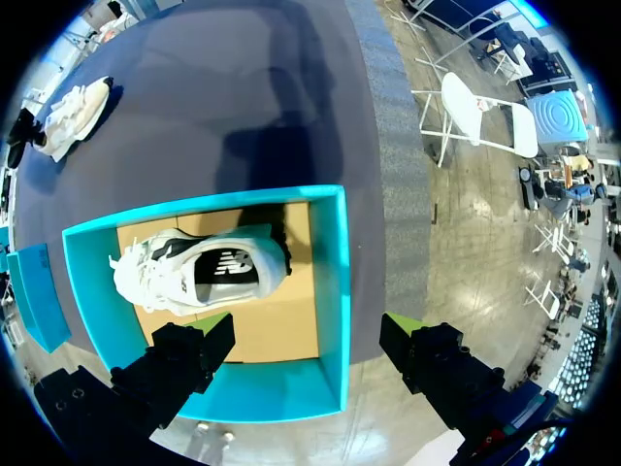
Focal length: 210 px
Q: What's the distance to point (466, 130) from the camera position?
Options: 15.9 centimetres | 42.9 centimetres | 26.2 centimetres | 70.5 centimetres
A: 70.5 centimetres
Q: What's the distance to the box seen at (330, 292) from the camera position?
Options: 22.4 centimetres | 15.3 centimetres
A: 22.4 centimetres
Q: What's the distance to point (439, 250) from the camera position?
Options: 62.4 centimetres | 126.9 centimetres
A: 126.9 centimetres
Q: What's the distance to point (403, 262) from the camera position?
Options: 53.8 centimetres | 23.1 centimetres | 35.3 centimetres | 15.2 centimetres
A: 35.3 centimetres
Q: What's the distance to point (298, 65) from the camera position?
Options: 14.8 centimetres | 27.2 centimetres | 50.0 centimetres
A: 27.2 centimetres
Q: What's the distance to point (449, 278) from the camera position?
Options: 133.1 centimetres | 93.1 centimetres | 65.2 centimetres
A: 133.1 centimetres
